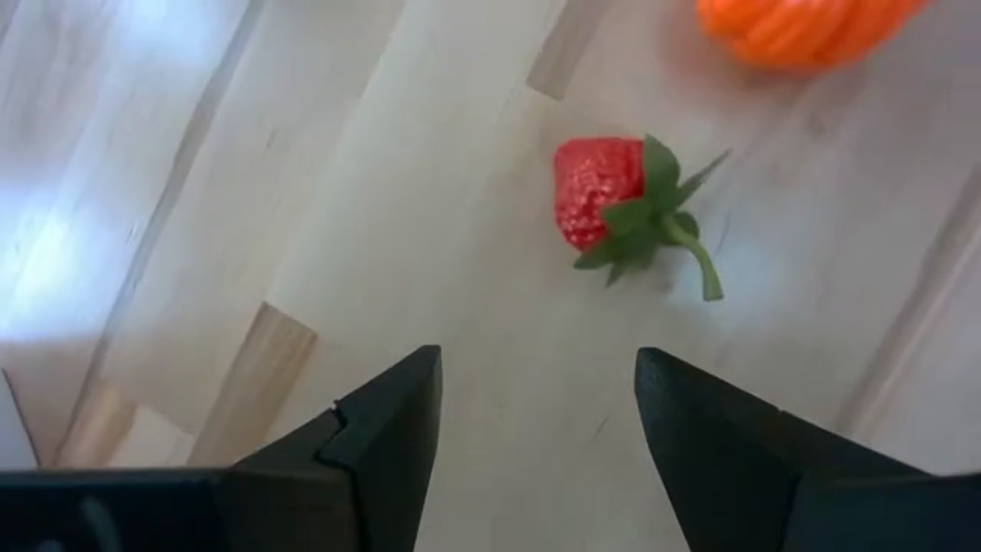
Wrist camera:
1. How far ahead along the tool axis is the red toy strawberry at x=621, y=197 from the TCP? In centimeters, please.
1.6 cm.
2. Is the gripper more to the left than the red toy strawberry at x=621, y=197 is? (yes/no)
Yes
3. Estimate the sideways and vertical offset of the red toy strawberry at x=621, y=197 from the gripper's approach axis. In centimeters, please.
Aligning the claw with the red toy strawberry at x=621, y=197 in gripper coordinates takes 1.9 cm to the right and 3.5 cm up.
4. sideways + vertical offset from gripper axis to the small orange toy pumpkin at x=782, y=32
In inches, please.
You'd move 2.0 in to the right and 2.7 in up.
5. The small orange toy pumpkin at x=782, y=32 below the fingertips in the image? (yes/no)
No.
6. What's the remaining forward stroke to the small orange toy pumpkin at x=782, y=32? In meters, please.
Approximately 0.021 m.
